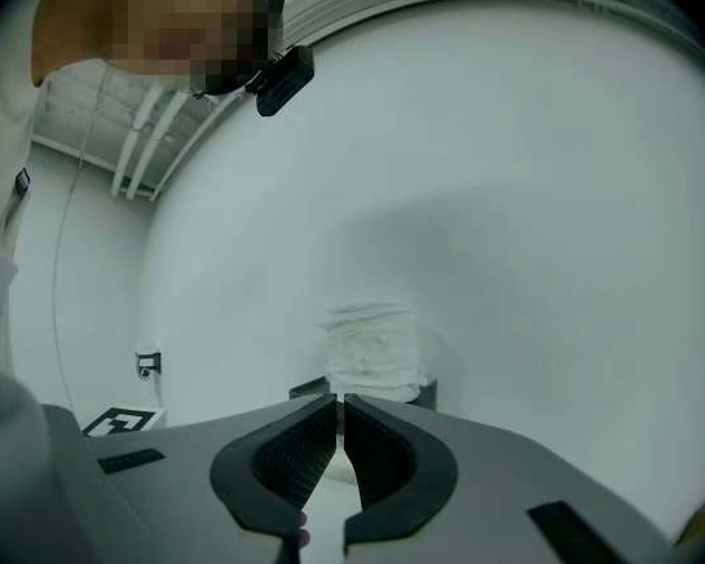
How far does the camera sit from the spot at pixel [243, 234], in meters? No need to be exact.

Approx. 0.46 m

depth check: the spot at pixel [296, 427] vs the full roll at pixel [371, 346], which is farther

The full roll at pixel [371, 346]

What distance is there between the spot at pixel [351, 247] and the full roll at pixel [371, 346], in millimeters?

Approx. 183 mm

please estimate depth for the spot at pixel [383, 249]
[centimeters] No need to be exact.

Approx. 29 cm

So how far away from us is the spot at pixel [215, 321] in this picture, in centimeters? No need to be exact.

Approx. 45 cm

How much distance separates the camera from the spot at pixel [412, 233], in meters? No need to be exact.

Approx. 0.28 m

